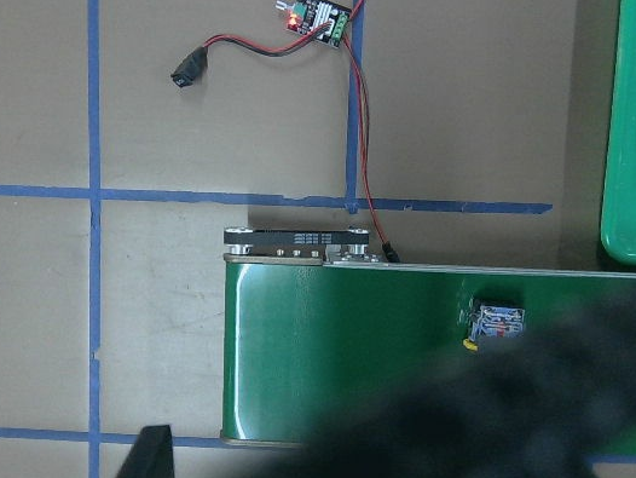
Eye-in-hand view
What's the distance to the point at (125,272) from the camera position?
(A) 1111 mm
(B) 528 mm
(B) 528 mm
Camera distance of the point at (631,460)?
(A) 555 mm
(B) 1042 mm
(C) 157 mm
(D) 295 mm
(A) 555 mm
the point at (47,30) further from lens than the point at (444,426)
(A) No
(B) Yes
(B) Yes
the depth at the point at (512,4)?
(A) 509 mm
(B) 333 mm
(A) 509 mm
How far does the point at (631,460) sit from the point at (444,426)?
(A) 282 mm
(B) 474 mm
(B) 474 mm
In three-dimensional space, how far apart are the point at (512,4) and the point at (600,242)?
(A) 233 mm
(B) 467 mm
(A) 233 mm
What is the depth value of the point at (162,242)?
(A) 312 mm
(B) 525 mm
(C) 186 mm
(B) 525 mm
